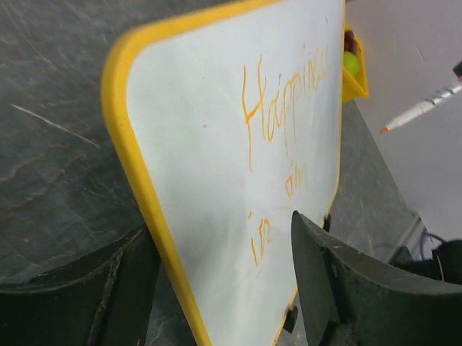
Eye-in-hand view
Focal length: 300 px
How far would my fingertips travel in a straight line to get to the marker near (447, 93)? 21.8 centimeters
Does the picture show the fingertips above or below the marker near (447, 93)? below
